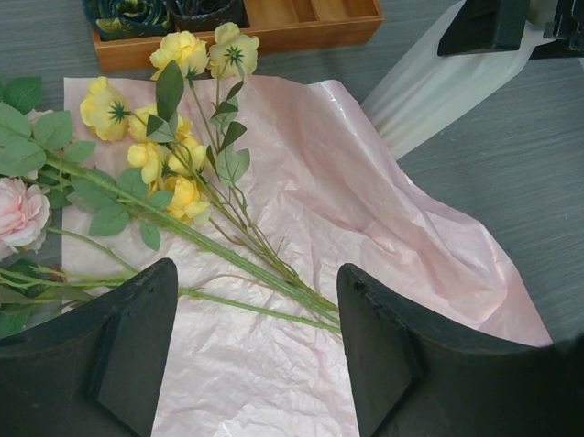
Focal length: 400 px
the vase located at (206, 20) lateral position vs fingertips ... Left 5.6 cm
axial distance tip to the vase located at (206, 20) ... 35.0 cm
